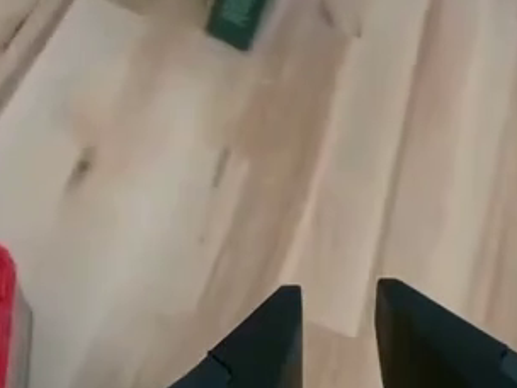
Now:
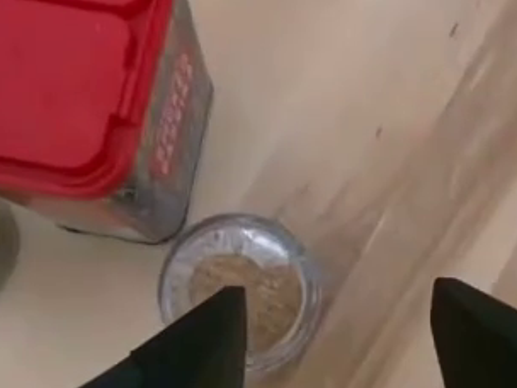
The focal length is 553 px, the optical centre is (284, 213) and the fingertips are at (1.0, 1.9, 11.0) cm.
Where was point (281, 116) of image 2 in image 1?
[88, 322]
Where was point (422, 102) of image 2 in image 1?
[187, 294]
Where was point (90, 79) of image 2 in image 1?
out of view
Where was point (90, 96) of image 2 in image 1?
out of view
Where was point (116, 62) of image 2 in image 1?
out of view
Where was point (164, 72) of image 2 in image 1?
[12, 344]
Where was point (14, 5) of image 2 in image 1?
out of view
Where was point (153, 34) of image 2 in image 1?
[5, 324]
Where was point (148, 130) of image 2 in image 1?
[7, 383]
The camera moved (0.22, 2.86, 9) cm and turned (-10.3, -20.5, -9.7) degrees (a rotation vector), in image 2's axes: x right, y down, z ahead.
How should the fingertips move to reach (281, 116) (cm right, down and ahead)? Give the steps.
Same point in image 1: (88, 322)
Lens distortion: small
With the camera's turn undone = (88, 322) rotated by (10.3, 20.5, 9.7) degrees = (288, 201)
Shift in y = 201 - 116 = 85 px
Pixels from centre = 201 - 213 = -12 px
Depth = (focal length * move down - pixels from centre * move ahead) / shift = (553 * 2.86 - (-12) * 9) / 85 = (1581.58 - (-108)) / 85 = 1689.58 / 85 = 19.9 cm
Right of the camera = (x - centre x) * depth / focal length = (281 - 284) * 19.9 / 553 = -0.1 cm
Down from the camera = (y - centre y) * depth / focal length = (116 - 213) * 19.9 / 553 = -3.5 cm
Offset = (right, down, depth) - fingertips = (-0.1, -3.5, 19.9) - (1.0, 1.9, 11.0) = (-1.1, -5.4, 8.9) cm
Between the fingers? no
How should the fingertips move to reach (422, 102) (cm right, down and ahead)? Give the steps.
Same point in image 1: (187, 294)
Lens distortion: small
With the camera's turn undone = (187, 294) rotated by (10.3, 20.5, 9.7) degrees = (383, 193)
Shift in y = 193 - 102 = 91 px
Pixels from centre = 193 - 213 = -20 px
Depth = (focal length * move down - pixels from centre * move ahead) / shift = (553 * 2.86 - (-20) * 9) / 91 = (1581.58 - (-180)) / 91 = 1761.58 / 91 = 19.4 cm
Right of the camera = (x - centre x) * depth / focal length = (422 - 284) * 19.4 / 553 = 4.8 cm
Down from the camera = (y - centre y) * depth / focal length = (102 - 213) * 19.4 / 553 = -3.9 cm
Offset = (right, down, depth) - fingertips = (4.8, -3.9, 19.4) - (1.0, 1.9, 11.0) = (3.8, -5.8, 8.4) cm
Between the fingers? no
